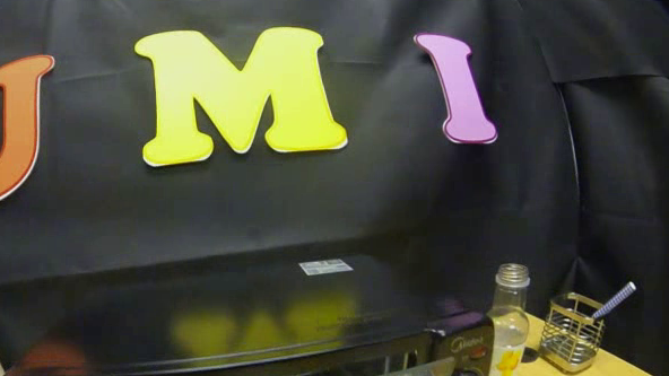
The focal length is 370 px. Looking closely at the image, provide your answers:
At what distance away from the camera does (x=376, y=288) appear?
28.0 centimetres

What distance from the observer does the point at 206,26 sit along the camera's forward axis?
0.580 metres

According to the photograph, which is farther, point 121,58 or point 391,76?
point 391,76

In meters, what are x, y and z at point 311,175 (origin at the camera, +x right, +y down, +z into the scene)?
(-0.036, -0.023, 0.577)

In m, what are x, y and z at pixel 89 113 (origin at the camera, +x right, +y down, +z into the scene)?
(-0.366, -0.158, 0.467)

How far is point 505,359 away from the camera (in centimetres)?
30.9

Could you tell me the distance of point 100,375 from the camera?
130 mm

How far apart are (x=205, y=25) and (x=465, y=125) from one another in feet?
1.739

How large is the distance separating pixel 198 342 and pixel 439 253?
54.8 centimetres

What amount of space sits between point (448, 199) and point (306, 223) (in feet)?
0.938

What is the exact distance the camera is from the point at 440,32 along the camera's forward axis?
75.6cm

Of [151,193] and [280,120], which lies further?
[280,120]

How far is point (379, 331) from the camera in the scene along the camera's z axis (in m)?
0.196

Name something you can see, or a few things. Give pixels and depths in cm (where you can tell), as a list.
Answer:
- black electric oven [246,320]: 21.8 cm
- wire holder [568,331]
- clear bottle [509,320]

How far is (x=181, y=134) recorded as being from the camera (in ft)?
1.690

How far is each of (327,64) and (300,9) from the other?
0.167 metres

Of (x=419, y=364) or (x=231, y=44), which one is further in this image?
(x=231, y=44)

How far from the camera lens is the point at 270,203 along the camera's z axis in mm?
546
